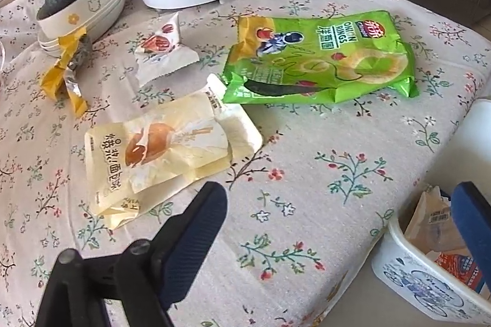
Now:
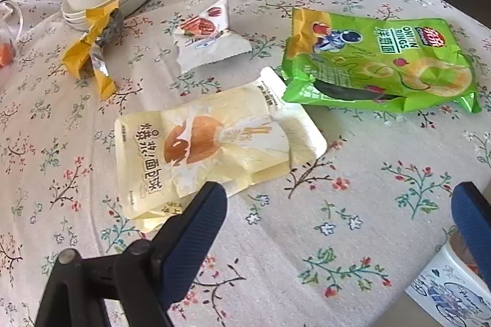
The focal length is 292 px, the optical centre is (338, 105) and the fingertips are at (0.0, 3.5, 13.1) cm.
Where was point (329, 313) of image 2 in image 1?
[265, 295]
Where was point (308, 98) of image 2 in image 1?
[242, 98]
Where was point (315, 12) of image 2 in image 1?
[260, 18]
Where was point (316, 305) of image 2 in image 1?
[253, 288]
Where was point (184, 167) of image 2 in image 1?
[139, 168]
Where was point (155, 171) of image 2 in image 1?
[117, 173]
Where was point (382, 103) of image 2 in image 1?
[311, 96]
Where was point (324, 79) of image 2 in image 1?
[257, 79]
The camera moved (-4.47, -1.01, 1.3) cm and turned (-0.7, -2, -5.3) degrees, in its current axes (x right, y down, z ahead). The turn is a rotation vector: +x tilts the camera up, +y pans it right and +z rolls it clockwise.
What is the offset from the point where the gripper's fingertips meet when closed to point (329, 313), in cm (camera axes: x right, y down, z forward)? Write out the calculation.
In image 1: (265, 295)
Lens distortion: too large to triangulate
Depth by eye ≈ 13.7 cm
Right of the camera ≈ -0.5 cm
Down from the camera ≈ 12.0 cm
Offset = (right, down, depth) − fingertips = (-0.5, 12.0, 13.7) − (0.0, 3.5, 13.1) = (-0.5, 8.5, 0.6) cm
Between the fingers? no
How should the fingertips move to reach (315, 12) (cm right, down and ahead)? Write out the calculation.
In image 1: (260, 18)
Lens distortion: too large to triangulate
Depth by eye ≈ 30.6 cm
Right of the camera ≈ -2.5 cm
Down from the camera ≈ -10.2 cm
Offset = (right, down, depth) − fingertips = (-2.5, -10.2, 30.6) − (0.0, 3.5, 13.1) = (-2.5, -13.7, 17.5) cm
Between the fingers? no
